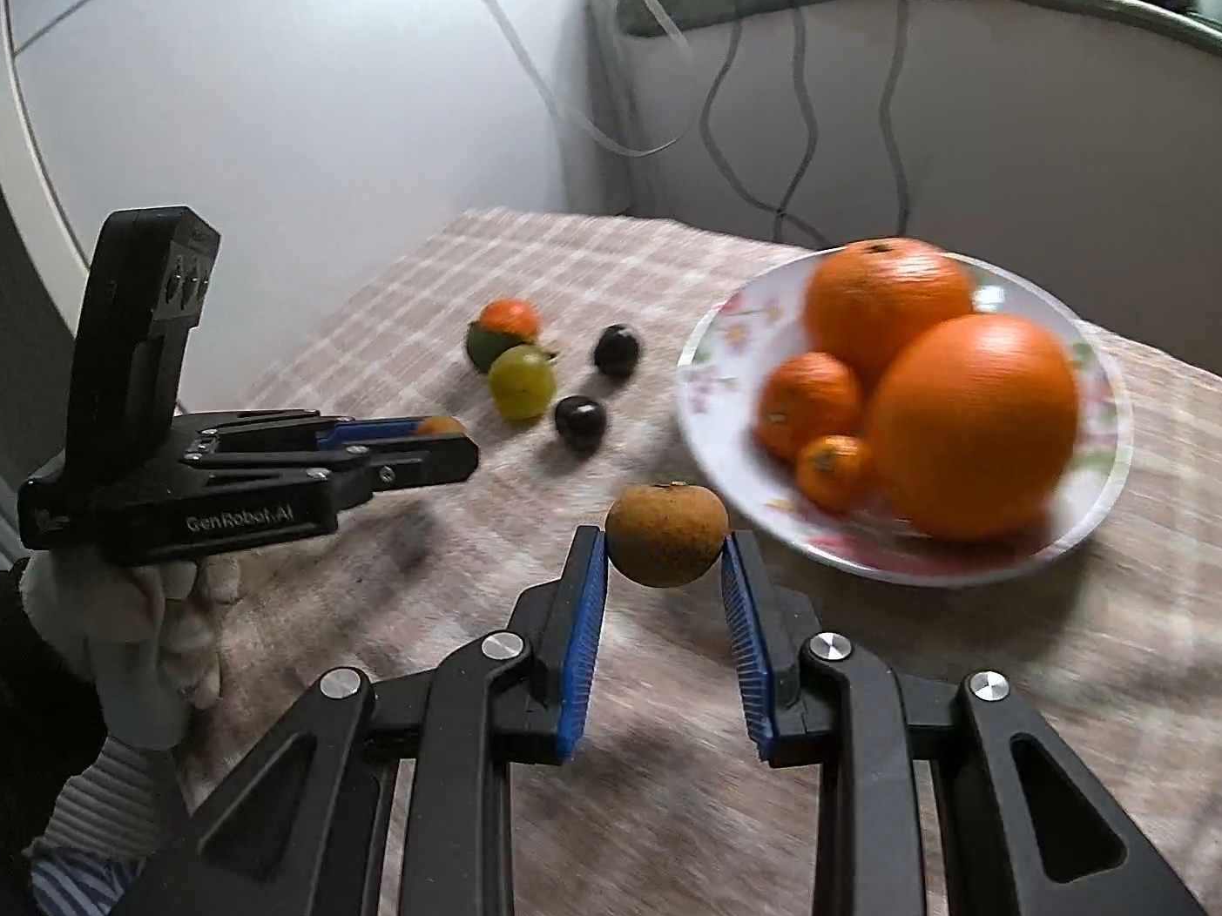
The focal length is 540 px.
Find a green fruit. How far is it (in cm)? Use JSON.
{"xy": [522, 375], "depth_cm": 24.4}
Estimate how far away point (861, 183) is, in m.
0.525
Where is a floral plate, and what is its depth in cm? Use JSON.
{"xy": [749, 332], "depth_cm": 23.3}
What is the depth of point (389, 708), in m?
0.065
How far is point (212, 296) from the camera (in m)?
0.337
